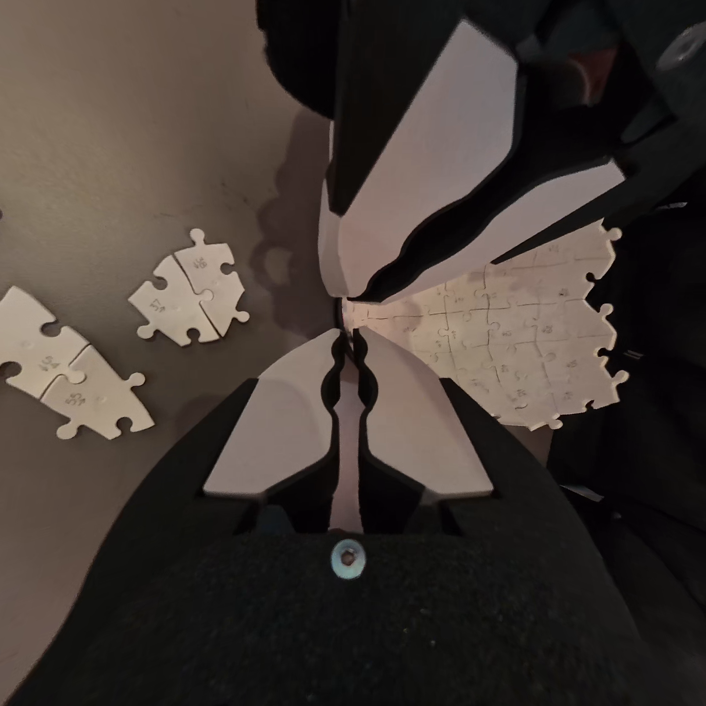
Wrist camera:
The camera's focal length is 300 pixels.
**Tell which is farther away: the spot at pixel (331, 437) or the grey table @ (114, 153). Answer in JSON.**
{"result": "grey table @ (114, 153)"}

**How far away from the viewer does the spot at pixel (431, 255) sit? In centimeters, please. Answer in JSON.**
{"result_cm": 9.5}

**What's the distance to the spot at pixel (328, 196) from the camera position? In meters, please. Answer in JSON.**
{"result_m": 0.075}

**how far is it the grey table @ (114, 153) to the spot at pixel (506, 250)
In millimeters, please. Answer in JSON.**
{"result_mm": 154}

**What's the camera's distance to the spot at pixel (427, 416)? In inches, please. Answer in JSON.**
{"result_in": 3.2}

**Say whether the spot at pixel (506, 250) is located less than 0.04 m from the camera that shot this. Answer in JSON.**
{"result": false}

